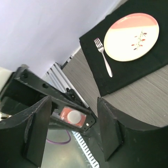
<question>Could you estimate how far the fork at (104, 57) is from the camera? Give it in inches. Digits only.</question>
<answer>23.2</answer>
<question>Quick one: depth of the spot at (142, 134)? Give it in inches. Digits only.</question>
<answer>2.0</answer>
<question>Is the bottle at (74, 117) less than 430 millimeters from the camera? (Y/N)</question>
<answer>Y.</answer>
